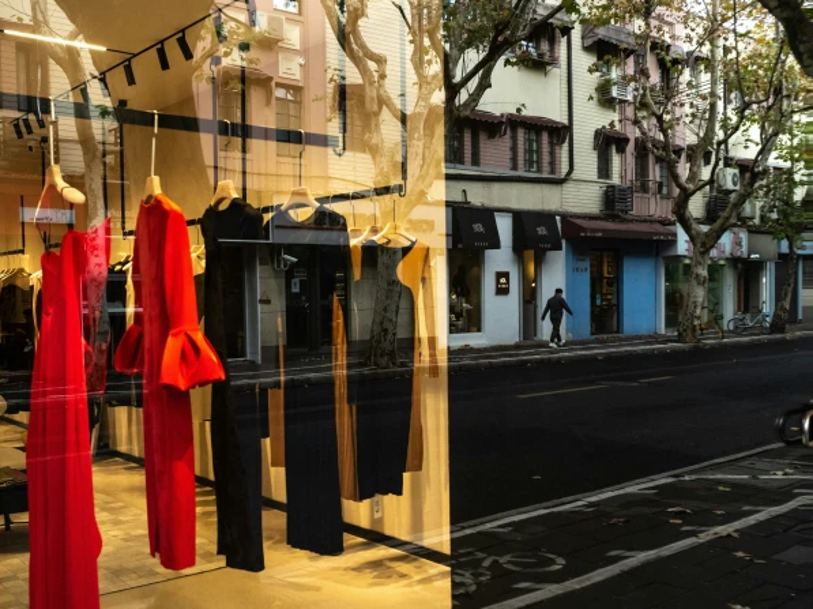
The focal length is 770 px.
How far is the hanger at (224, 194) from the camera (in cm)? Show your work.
Edge pixels: (218, 181), (218, 209)
True span ≈ 9.3 cm
Span in the image = 209 - 181 = 28 px
Distance = focal length · true span / span in the image = 770 · 9.3 / 28 = 255.8 cm
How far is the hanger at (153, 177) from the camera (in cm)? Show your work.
Edge pixels: (157, 111), (149, 202)
True span ≈ 26.3 cm
Span in the image = √((157 - 149)² + (202 - 111)²) = 91 px
Distance = focal length · true span / span in the image = 770 · 26.3 / 91 = 222.5 cm
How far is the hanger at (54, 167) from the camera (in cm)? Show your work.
Edge pixels: (54, 100), (37, 224)
True span ≈ 37.1 cm
Span in the image = √((54 - 37)² + (224 - 100)²) = 125 px
Distance = focal length · true span / span in the image = 770 · 37.1 / 125 = 228.5 cm
